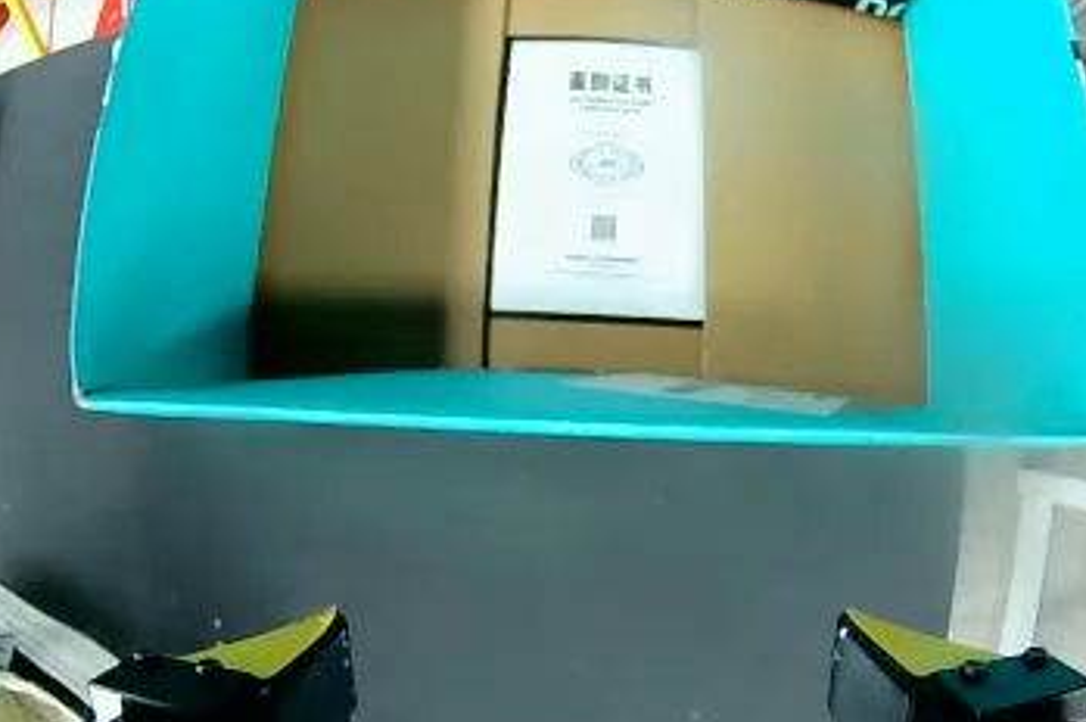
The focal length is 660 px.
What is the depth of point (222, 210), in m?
0.292
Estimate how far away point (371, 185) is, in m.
0.342
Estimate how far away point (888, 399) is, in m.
0.344
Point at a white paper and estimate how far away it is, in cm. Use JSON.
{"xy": [599, 234], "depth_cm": 34.5}
